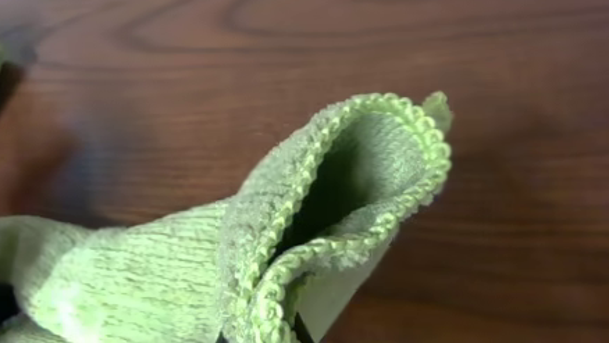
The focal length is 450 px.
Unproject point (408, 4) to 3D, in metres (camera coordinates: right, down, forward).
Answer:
(0.061, -0.101, 0.282)

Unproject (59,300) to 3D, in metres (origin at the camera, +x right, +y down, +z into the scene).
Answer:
(-0.130, 0.069, 0.225)

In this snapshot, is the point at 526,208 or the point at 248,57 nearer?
the point at 526,208

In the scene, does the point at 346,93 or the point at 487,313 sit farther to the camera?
the point at 346,93

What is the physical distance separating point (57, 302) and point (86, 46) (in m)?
0.226

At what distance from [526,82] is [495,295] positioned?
109 mm

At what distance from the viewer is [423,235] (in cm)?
21.1

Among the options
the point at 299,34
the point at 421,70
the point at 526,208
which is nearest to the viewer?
the point at 526,208

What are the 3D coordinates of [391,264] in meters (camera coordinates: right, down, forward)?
(0.038, 0.042, 0.208)

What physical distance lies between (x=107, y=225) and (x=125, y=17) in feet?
0.634

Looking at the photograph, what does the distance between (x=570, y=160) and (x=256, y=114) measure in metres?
0.161

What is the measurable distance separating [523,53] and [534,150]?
5.8cm

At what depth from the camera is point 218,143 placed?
0.884 ft

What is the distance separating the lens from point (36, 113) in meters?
0.336

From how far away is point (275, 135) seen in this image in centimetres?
26.1

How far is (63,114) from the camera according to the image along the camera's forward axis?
0.325m

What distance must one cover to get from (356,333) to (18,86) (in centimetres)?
34.3

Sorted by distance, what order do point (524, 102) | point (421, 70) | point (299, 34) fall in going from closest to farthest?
point (524, 102)
point (421, 70)
point (299, 34)

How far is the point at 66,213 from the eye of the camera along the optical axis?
27.6 cm

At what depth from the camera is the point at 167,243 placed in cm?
22.5

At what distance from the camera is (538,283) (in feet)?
0.620

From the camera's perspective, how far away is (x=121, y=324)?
21.2 cm

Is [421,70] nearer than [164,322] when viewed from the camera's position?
No
